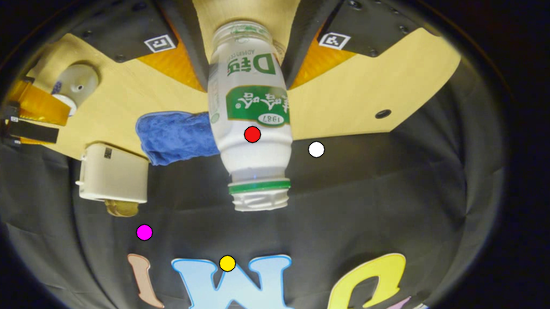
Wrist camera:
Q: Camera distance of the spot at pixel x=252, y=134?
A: 0.090 m
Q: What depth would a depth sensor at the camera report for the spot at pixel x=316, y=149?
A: 0.519 m
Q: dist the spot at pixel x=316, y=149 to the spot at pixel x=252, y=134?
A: 0.452 m
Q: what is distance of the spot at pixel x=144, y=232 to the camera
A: 0.421 m
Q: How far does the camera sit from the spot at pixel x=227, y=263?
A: 0.396 m
